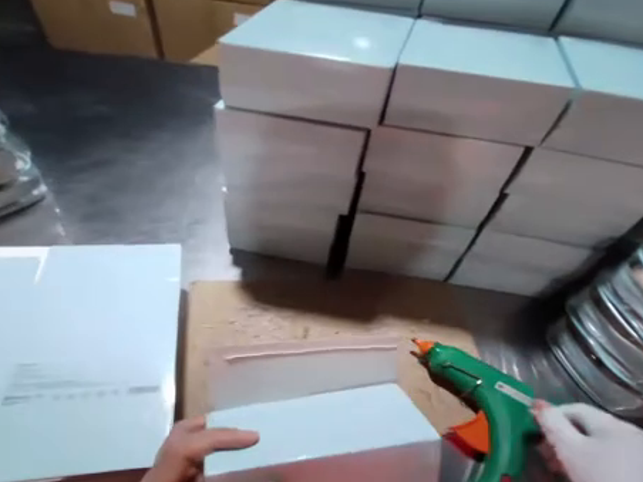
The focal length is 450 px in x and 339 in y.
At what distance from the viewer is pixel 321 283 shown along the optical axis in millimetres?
548

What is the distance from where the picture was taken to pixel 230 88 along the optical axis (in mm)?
357

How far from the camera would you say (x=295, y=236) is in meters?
0.501

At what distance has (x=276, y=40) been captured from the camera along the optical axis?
34.1cm

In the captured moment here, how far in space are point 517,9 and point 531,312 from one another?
385mm

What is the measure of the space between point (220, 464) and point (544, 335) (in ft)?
1.307

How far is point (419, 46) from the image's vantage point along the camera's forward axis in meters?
0.357

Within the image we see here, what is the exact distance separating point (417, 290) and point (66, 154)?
1.814 ft

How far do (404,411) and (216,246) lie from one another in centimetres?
34.7

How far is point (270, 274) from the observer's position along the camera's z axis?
1.786 feet

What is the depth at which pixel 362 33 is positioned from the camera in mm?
361

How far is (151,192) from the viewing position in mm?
619

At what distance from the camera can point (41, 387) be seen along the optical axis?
0.322 m

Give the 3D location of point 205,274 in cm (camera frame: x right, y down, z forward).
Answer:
(-13.1, 5.3, 51.1)

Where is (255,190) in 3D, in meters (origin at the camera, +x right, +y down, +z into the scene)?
(-0.064, -0.062, 0.449)

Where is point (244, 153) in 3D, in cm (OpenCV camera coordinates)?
(-6.7, -9.9, 41.4)
